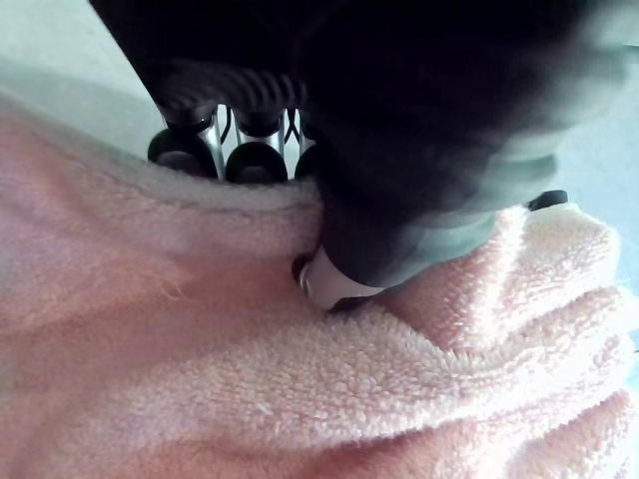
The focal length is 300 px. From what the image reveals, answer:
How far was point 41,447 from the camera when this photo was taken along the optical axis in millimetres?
102

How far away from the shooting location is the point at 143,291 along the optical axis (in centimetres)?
11.7

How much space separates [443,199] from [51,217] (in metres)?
0.148

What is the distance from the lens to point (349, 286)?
0.082m

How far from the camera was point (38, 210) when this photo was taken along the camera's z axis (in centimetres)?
12.1

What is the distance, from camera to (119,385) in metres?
0.106

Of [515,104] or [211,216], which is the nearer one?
[515,104]

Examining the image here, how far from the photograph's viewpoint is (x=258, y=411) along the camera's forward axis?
0.083 metres

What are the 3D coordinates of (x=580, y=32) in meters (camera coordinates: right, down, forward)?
(0.032, -0.027, 0.037)

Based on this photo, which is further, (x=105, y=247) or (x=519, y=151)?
(x=105, y=247)

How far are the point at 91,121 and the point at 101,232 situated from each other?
6.5 centimetres

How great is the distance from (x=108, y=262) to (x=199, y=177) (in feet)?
0.172

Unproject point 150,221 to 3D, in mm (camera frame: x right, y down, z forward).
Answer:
(-66, -10, 113)

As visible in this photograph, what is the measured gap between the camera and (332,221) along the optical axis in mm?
80

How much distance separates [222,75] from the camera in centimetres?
7.0

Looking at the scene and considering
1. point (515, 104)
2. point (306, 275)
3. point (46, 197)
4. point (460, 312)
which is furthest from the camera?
point (46, 197)

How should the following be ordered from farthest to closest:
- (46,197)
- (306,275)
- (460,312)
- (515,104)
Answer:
(46,197) → (306,275) → (460,312) → (515,104)

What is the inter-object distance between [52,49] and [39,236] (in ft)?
0.312

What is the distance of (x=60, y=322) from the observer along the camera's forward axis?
0.393 feet

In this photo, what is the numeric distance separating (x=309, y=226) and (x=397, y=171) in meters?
0.049

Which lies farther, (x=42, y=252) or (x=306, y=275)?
(x=42, y=252)

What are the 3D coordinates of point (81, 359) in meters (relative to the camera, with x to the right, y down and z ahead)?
(-0.094, 0.043, 0.114)

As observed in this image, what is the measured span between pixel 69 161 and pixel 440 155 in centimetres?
13.6
